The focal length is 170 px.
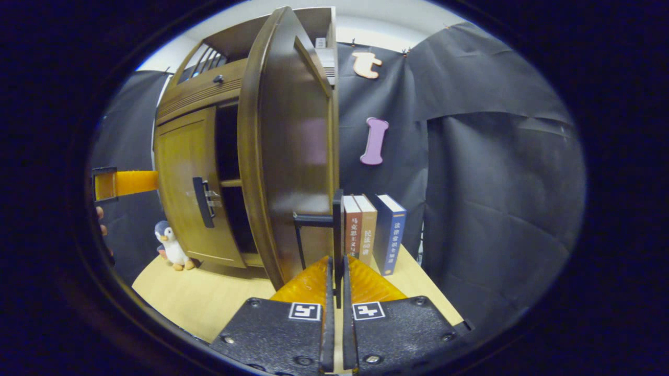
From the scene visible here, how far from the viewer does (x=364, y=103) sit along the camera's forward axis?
0.955 meters

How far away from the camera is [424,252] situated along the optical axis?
1.062 metres

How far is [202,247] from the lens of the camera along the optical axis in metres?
0.397

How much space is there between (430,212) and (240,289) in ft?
3.756

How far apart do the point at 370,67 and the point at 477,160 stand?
99.4cm

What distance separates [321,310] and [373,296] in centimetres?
3.2

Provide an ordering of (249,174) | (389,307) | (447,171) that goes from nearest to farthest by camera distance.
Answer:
(389,307) < (249,174) < (447,171)

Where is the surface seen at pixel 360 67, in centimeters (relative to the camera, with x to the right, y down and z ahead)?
(17.6, -99.5, 85.4)

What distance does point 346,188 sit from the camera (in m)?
1.133

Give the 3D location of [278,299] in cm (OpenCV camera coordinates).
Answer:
(-3.2, 6.9, 7.2)

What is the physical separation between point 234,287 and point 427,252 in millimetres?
1175

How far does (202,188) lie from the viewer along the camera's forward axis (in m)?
0.309

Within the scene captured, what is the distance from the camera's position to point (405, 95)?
36.67 inches

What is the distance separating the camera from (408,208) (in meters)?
1.132

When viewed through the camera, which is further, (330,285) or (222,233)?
(222,233)

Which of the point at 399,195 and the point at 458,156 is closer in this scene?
the point at 458,156

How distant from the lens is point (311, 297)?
77 mm

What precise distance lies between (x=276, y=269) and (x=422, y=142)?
46.98 inches

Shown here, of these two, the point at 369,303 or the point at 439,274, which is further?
the point at 439,274

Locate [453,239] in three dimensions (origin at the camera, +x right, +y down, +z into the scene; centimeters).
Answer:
(59.3, 27.4, 66.1)

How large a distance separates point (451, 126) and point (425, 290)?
2.576 feet

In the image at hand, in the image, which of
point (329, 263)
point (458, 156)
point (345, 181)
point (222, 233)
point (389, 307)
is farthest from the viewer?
point (345, 181)

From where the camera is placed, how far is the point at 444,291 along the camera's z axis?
0.637 m
